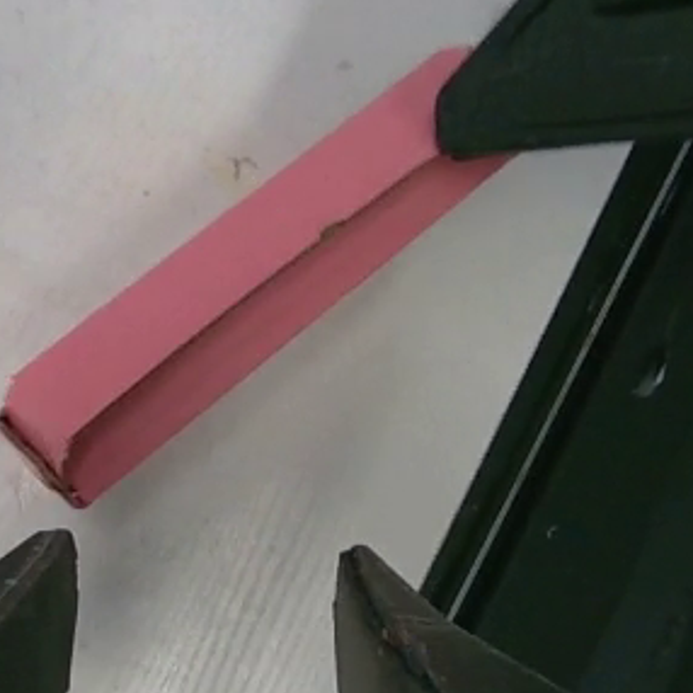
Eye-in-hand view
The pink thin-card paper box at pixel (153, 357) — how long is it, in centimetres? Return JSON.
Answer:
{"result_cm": 10.2}
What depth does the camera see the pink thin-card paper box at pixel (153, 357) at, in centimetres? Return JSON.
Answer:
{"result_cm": 17.6}
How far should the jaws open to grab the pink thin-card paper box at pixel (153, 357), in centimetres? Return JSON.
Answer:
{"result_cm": 2.9}
